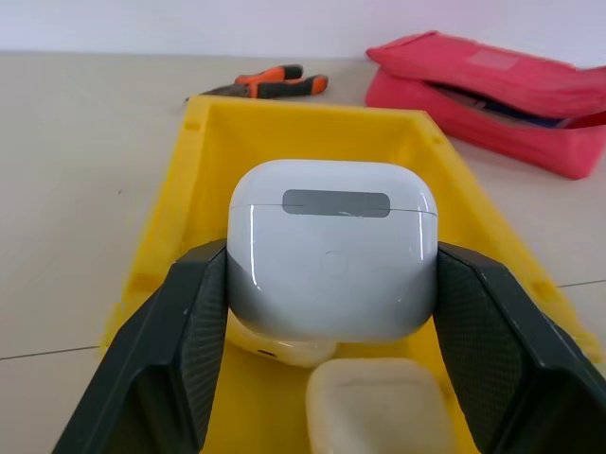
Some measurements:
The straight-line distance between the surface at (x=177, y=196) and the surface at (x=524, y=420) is 13.1 centimetres.
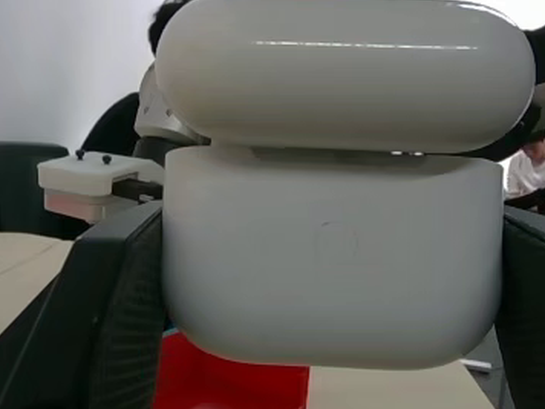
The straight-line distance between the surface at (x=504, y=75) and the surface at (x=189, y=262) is 4.9 centimetres.
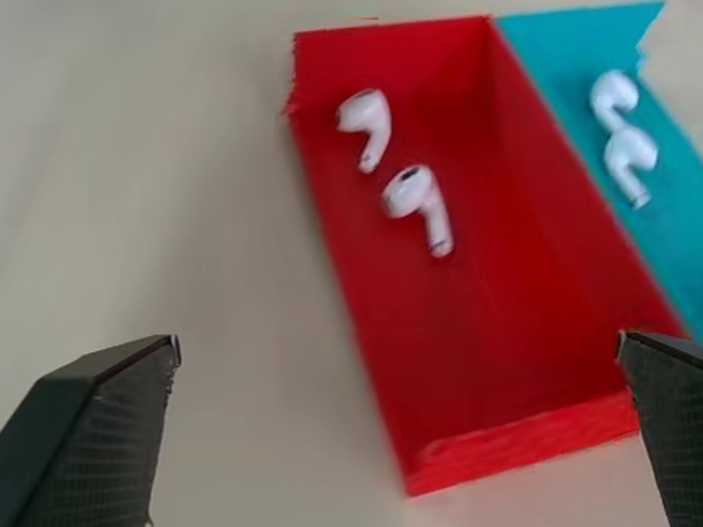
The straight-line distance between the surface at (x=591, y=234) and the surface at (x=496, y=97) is 8.2 centimetres.
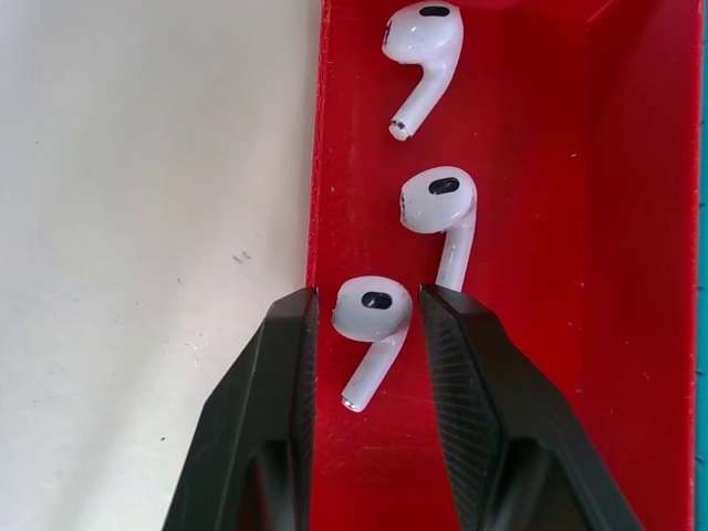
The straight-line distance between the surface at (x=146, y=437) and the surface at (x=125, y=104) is 9.9 centimetres.
